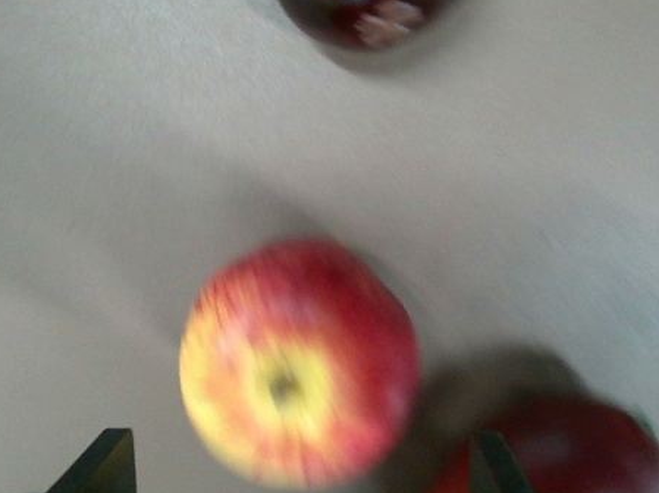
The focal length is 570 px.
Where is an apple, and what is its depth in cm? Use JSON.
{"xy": [298, 361], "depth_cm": 15.6}
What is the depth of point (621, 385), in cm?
22.2
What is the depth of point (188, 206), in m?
0.21
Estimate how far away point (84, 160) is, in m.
0.21
